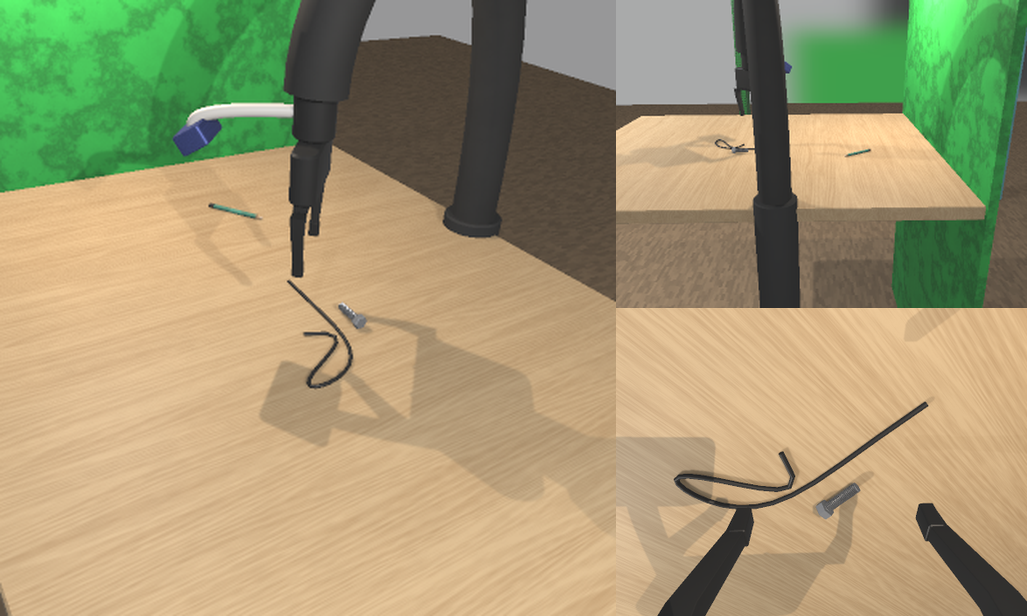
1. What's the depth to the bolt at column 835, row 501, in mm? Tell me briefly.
Depth: 262 millimetres.
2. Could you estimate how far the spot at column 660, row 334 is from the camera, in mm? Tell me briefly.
190 millimetres from the camera.
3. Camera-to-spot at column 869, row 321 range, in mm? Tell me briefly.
The spot at column 869, row 321 sits about 189 millimetres away.
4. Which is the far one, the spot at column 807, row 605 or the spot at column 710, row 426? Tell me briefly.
The spot at column 807, row 605 is further.
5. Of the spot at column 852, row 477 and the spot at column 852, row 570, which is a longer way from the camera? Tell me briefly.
the spot at column 852, row 570
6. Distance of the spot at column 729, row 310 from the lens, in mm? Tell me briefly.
It's roughly 183 millimetres from the lens.
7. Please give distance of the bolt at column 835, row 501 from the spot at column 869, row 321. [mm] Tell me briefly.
The distance is about 150 millimetres.
